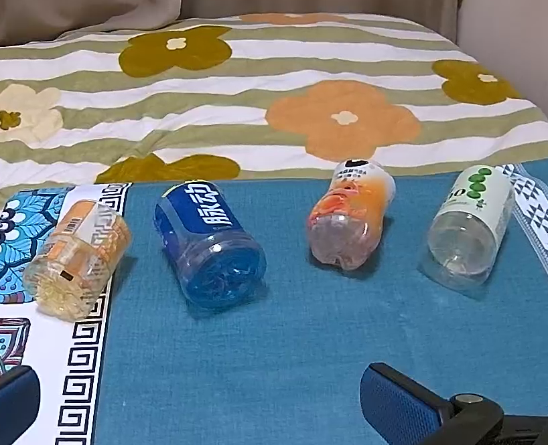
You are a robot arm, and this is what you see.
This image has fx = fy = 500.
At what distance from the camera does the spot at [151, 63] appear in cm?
106.6 cm

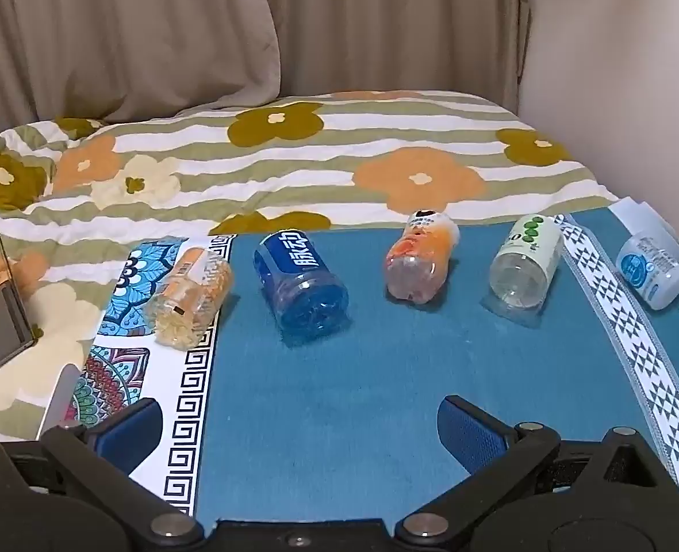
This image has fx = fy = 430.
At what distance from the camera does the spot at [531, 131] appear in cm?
110.1 cm

